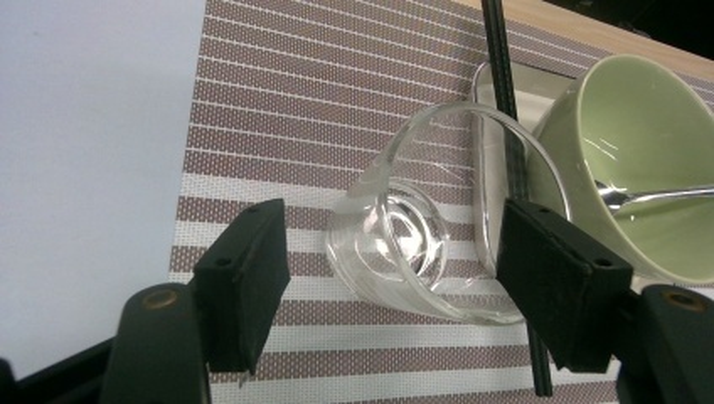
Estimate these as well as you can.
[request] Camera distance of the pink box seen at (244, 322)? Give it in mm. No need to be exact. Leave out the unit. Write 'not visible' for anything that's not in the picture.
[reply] not visible
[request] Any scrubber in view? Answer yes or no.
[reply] no
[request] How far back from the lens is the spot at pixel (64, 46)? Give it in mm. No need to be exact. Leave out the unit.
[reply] 165
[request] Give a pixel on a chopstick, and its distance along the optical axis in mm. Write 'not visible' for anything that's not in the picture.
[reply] (506, 76), 226 millimeters
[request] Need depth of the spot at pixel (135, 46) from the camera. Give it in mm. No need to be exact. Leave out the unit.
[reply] 176
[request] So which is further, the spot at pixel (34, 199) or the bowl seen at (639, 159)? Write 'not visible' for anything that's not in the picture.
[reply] bowl seen at (639, 159)
